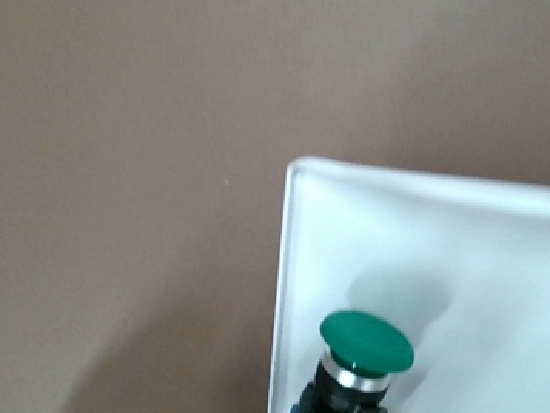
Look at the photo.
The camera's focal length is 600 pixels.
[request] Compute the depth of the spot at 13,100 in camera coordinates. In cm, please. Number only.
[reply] 34.1
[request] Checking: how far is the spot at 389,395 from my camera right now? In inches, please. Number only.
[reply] 9.9
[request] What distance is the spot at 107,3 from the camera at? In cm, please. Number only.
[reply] 32.2
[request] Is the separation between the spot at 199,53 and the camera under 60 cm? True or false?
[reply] true
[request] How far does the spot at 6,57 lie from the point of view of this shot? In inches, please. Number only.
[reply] 13.3
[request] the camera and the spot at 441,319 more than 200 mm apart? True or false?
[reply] true
